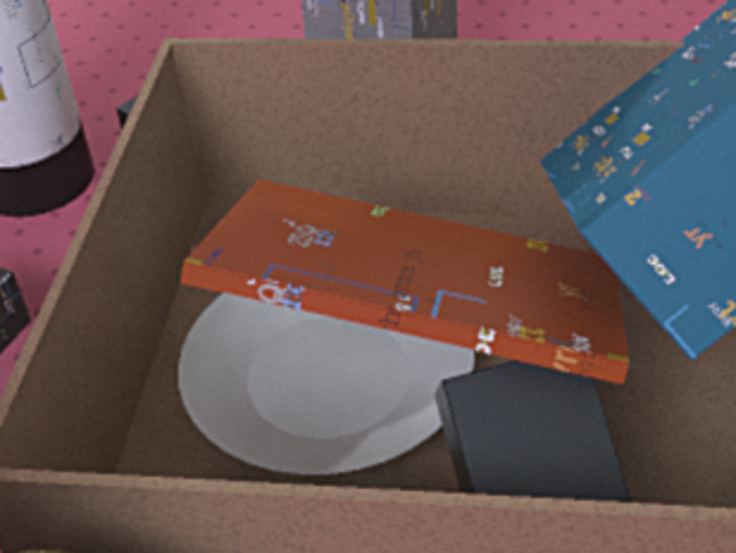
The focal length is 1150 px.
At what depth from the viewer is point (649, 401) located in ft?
1.88

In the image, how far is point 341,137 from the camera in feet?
2.17

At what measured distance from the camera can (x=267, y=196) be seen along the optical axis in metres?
0.53

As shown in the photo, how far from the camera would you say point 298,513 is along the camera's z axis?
41.0 centimetres

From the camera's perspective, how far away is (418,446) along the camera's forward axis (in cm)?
56.3
